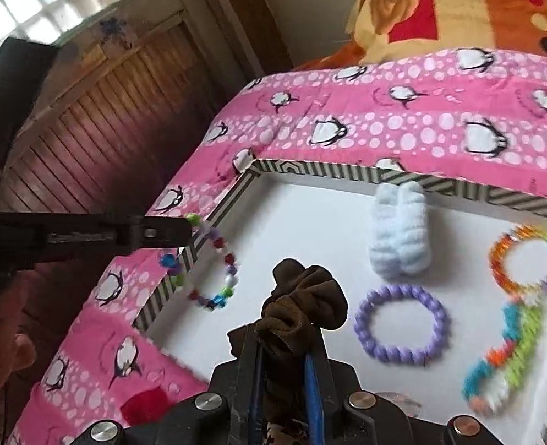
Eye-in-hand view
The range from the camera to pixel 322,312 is thirteen centimetres.
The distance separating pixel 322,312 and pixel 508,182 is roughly twenty-seven centimetres.
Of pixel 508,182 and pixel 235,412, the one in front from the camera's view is pixel 235,412.
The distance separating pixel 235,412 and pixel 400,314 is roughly twenty centimetres.
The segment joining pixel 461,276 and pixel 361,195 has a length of thirteen centimetres.
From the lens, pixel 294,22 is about seventy-four centimetres away.
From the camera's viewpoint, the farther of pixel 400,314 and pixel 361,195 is pixel 361,195.
